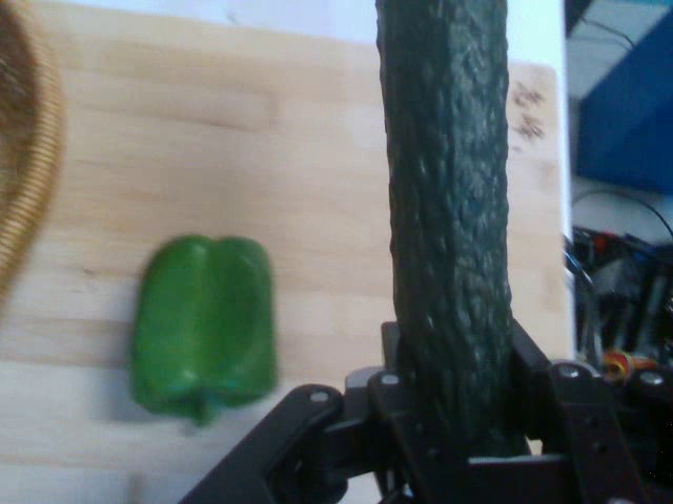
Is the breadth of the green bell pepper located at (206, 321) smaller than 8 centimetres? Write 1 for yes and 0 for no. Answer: 1
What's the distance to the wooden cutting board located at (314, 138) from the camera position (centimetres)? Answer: about 37.5 centimetres
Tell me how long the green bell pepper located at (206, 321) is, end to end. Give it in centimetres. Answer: about 8.7 centimetres
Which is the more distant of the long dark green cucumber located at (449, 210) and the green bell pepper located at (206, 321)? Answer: the green bell pepper
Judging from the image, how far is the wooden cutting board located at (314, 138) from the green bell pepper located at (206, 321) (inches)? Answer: about 5.8 inches
